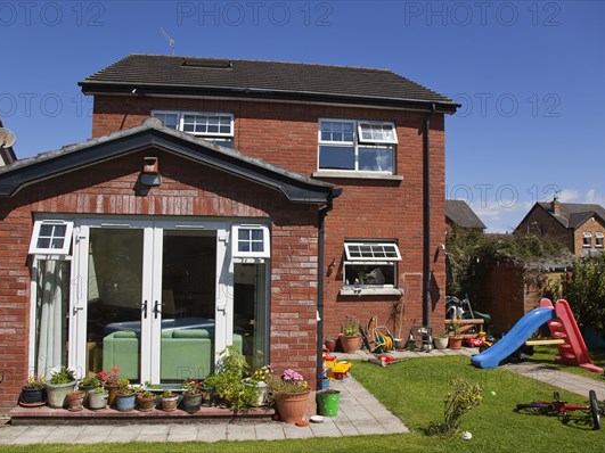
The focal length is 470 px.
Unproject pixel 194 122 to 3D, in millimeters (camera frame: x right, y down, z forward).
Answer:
(-2756, -2654, 11961)

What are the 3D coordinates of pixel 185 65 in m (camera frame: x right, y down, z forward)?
(-3.60, -4.95, 14.41)

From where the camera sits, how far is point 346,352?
11.7m

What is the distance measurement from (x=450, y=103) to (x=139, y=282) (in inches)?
387

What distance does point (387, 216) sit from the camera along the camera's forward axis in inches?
494

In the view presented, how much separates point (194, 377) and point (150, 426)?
89cm

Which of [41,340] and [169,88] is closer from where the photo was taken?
[41,340]

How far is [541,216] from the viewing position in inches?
1943

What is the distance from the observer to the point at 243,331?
6.84 meters

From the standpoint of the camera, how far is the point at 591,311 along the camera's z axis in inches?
504

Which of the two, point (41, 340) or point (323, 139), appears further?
point (323, 139)

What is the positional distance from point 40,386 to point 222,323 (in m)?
2.52

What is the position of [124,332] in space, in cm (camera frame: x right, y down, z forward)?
(-252, 151, 665)

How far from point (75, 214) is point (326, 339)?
281 inches

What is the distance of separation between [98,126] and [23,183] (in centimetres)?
589

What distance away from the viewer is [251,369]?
270 inches

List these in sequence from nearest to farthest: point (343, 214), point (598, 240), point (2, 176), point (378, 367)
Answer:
point (2, 176) < point (378, 367) < point (343, 214) < point (598, 240)

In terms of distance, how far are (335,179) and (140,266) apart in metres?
6.65

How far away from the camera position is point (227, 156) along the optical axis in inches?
260

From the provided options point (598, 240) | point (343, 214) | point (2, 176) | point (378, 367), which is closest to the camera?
point (2, 176)

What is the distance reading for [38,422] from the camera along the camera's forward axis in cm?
599

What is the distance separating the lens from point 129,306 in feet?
21.8

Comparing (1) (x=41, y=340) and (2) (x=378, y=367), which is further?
(2) (x=378, y=367)
